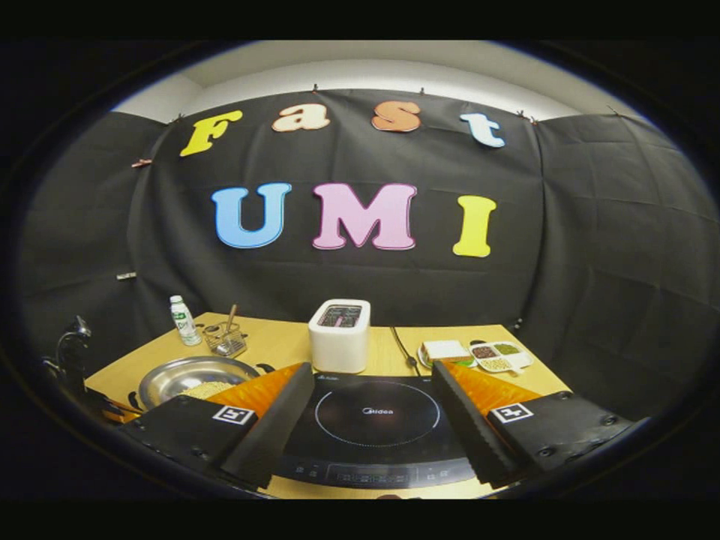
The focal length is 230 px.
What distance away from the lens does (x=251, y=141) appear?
726 millimetres

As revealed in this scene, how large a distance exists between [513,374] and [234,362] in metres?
0.630

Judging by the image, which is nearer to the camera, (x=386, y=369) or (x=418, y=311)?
(x=386, y=369)

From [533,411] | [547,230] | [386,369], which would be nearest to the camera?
[533,411]

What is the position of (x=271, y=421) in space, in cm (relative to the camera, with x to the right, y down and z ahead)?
(-3.8, 7.0, 6.7)

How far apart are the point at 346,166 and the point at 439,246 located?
0.458 m

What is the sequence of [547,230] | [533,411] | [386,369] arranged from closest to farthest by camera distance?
[533,411] < [386,369] < [547,230]

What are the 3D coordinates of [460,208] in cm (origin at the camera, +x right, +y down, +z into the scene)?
(34.6, -25.4, 71.4)

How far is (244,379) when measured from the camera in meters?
0.363

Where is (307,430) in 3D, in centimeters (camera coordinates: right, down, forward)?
(-8.3, 26.1, 24.0)

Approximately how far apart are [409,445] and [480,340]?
19.19 inches

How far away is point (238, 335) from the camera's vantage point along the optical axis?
1.810 ft

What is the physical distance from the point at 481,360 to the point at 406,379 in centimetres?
21.8

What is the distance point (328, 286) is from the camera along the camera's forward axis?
80.6 centimetres

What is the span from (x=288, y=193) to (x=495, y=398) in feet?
2.791

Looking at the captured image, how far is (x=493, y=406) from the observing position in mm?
68

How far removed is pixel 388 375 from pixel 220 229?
0.866 meters

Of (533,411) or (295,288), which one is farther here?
(295,288)

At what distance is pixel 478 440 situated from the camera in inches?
2.06

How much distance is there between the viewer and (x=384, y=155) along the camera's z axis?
0.699 m

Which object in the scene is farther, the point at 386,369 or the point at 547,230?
the point at 547,230

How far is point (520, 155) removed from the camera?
62.6 cm

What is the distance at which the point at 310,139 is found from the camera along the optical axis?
27.90 inches
